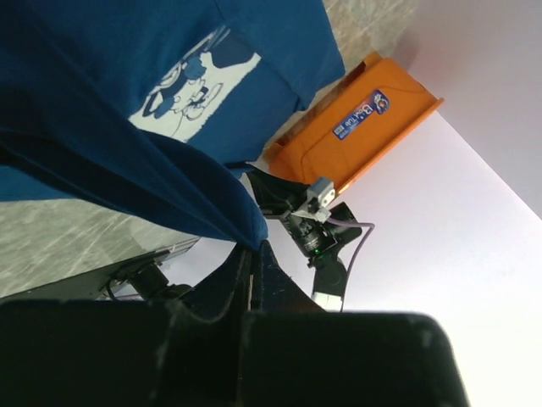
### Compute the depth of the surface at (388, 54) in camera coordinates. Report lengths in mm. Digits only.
790

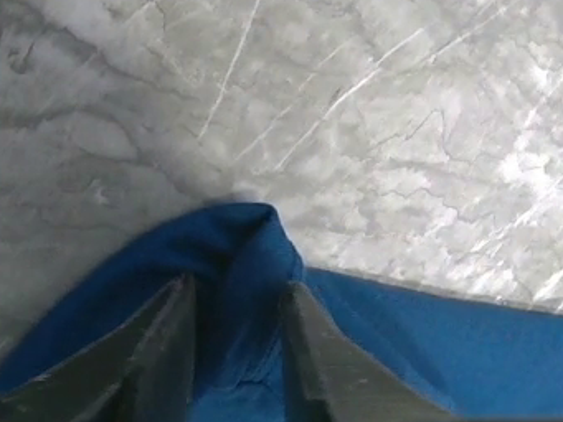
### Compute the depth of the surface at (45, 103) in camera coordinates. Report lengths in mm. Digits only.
122

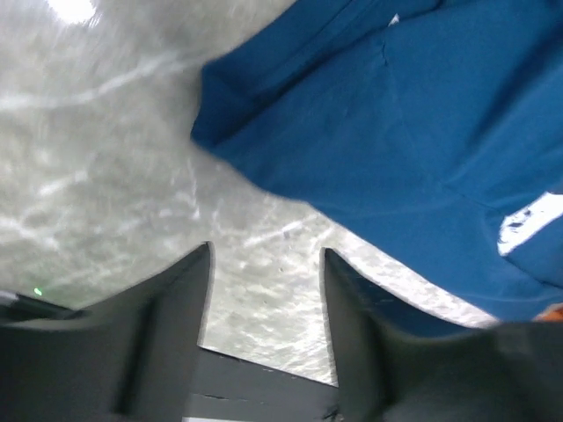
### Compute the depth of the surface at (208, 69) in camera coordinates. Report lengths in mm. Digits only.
157

